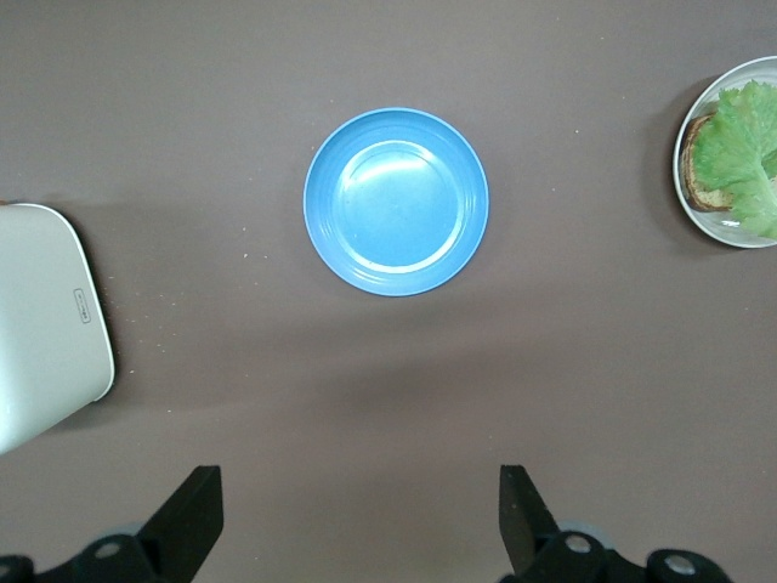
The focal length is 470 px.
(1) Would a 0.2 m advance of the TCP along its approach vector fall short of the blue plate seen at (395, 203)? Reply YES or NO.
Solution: YES
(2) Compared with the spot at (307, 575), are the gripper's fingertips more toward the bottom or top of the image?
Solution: top
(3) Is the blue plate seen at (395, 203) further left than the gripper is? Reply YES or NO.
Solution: NO
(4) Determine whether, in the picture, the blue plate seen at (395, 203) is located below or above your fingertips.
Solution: above
